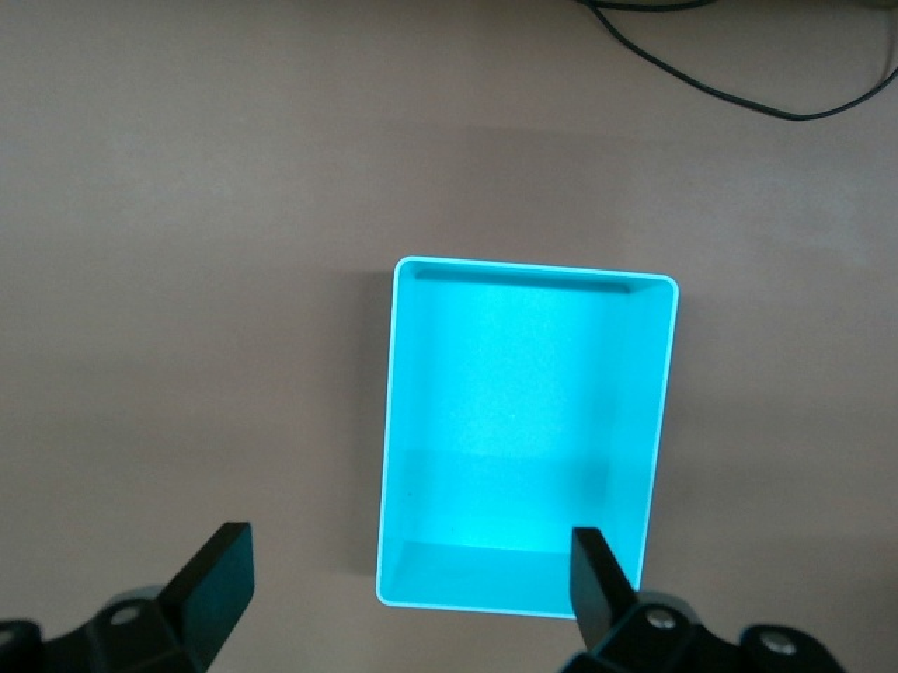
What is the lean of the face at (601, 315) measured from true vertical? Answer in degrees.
87°
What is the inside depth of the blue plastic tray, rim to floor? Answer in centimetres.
11.5 cm
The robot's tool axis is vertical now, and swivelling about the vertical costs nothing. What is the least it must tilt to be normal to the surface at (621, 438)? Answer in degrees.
88°
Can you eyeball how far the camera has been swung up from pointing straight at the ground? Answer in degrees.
6°
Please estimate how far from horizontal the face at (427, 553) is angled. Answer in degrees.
87°
